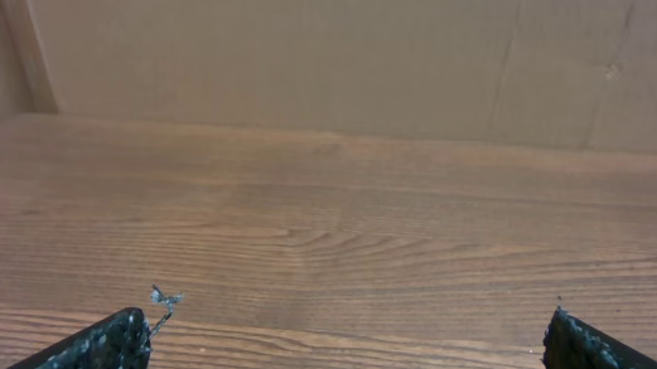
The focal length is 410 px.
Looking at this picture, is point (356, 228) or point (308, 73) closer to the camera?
point (356, 228)

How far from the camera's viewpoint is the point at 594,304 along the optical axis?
1.053ft

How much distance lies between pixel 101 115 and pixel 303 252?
1.539 feet

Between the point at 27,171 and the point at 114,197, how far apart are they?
13.5 cm

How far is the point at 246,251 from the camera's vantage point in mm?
379

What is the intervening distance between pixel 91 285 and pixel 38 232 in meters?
0.108

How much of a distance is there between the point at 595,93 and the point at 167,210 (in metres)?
0.577

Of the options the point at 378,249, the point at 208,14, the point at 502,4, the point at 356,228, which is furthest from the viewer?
the point at 208,14

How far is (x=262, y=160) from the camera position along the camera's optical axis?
53.9cm

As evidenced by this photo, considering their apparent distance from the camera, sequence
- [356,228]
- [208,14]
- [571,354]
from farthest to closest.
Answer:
1. [208,14]
2. [356,228]
3. [571,354]

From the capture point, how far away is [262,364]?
276 mm

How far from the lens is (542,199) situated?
461mm

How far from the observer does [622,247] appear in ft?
1.263

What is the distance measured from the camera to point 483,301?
324mm

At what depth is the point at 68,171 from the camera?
50.5 cm

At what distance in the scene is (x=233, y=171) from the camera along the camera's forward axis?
0.510 meters

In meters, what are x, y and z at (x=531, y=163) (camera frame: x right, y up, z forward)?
(0.277, 0.029, 0.542)

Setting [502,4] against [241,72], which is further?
[241,72]

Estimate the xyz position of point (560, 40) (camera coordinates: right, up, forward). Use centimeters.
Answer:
(31.0, 19.2, 52.6)

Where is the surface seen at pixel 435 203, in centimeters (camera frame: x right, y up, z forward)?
(12.0, -2.1, 45.0)

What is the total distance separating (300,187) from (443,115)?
252 mm

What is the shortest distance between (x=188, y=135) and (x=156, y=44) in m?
0.134

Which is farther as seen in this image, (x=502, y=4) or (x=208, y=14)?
(x=208, y=14)
